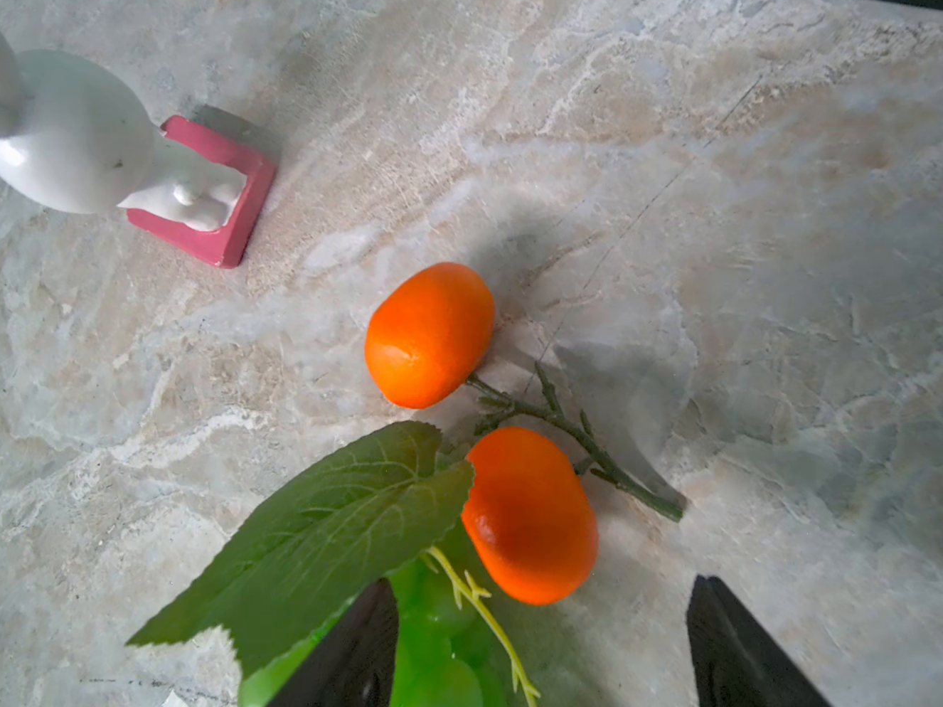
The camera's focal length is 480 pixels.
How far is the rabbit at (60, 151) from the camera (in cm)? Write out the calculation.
Real span ≈ 4.1 cm
Edges: (41, 203), (94, 64)
Span in pixels = √((94 − 41)² + (203 − 64)²) = 149 px
Depth = focal length × real span / span in pixels = 480 × 4.1 / 149 = 13.2 cm
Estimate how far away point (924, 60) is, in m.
0.134
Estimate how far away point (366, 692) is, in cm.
8.1
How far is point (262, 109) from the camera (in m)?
0.217
